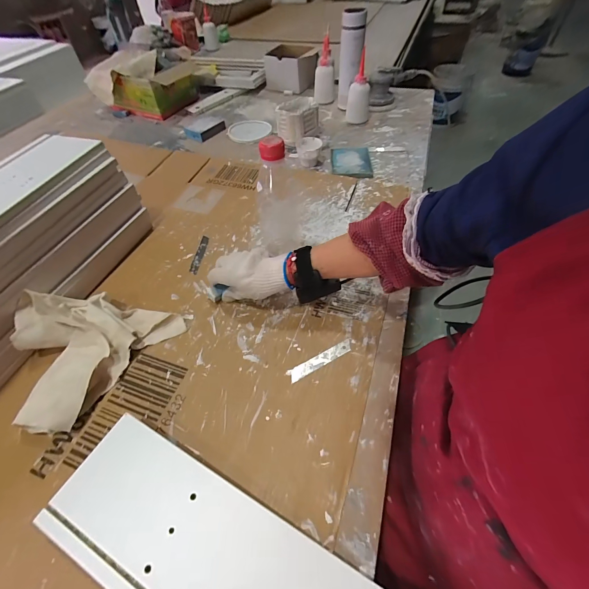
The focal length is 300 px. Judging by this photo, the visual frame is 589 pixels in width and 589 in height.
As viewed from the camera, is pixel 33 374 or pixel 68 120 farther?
pixel 68 120

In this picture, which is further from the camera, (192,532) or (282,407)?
(282,407)

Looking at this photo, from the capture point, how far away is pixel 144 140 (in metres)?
0.91

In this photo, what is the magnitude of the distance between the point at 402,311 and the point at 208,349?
0.30 metres

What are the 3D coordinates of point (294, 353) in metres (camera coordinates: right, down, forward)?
(0.000, 0.085, 0.438)

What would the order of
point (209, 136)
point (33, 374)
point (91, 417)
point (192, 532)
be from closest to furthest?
point (192, 532) → point (91, 417) → point (33, 374) → point (209, 136)

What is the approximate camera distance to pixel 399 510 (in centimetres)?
37.6

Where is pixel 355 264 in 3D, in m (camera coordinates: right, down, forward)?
(0.080, -0.039, 0.395)

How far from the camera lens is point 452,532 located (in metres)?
0.30

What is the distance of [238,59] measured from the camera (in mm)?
1211

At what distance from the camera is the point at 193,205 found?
0.67 metres

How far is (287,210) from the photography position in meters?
0.65

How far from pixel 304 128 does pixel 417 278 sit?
1.973 feet

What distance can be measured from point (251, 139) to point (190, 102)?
0.31 m

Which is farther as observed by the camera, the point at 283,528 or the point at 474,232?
the point at 283,528

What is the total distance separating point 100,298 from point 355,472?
42.4 cm

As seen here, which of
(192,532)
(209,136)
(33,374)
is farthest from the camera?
(209,136)

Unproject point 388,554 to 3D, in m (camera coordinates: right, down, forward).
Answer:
(0.114, 0.315, 0.368)

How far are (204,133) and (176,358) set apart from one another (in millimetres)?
684

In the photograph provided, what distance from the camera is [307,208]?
2.122 feet

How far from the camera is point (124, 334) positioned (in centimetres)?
43.4

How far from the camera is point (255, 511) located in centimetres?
31.1

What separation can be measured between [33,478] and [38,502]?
0.097 feet
